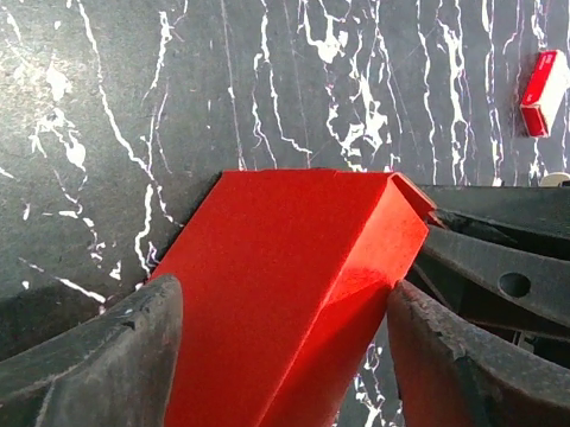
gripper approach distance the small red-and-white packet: 28.8 cm
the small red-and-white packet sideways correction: right 22.6 cm
